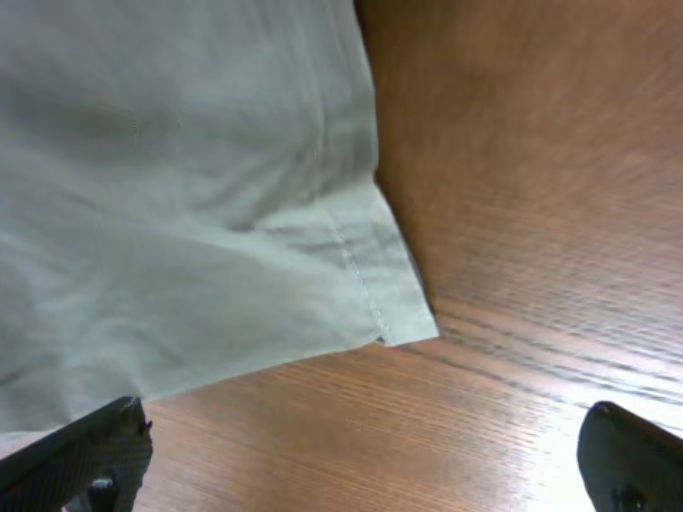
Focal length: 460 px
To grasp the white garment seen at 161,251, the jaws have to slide left.
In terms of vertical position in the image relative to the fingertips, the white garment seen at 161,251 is further up.
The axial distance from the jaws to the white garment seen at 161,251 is 4.8 in.
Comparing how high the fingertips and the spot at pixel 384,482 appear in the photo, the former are higher.
